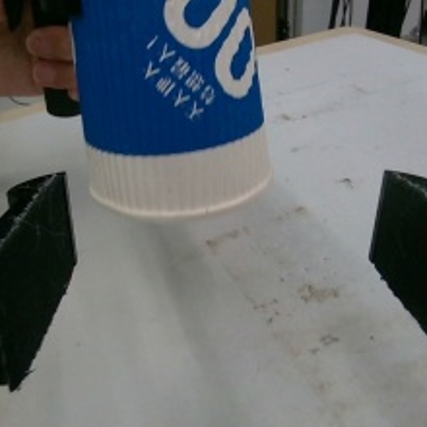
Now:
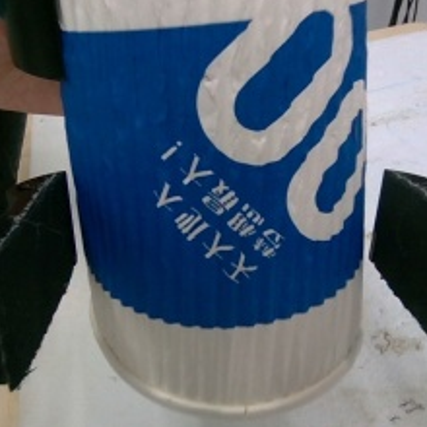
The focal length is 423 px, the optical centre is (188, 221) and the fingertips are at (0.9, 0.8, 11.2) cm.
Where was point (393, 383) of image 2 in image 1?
[314, 324]
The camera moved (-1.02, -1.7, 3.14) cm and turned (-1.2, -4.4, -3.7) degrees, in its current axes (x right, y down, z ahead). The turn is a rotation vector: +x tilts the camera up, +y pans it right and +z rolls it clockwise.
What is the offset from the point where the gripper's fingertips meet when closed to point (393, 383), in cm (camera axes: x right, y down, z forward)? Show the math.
Same point in image 1: (314, 324)
Lens distortion: small
Without the rotation = (314, 324) rotated by (1.2, 4.4, 3.7) degrees = (343, 326)
Disparity in y = 326 - 383 = -57 px
Pixels from centre = 326 - 221 = 105 px
Depth = (focal length × move down - pixels from centre × move ahead) / disparity = (423 × (-1.7) - 105 × 3.14) / (-57) = (-719.1 - 329.7) / (-57) = -1048.8 / (-57) = 18.4 cm
Right of the camera = (x - centre x) × depth / focal length = (393 - 188) × 18.4 / 423 = 8.9 cm
Down from the camera = (y - centre y) × depth / focal length = (383 - 221) × 18.4 / 423 = 7.0 cm
From the fingertips = (right, down, depth) - fingertips = (8.9, 7.0, 18.4) - (0.9, 0.8, 11.2) = (8.0, 6.2, 7.2) cm
If I closed now, would that point be between the fingertips? no
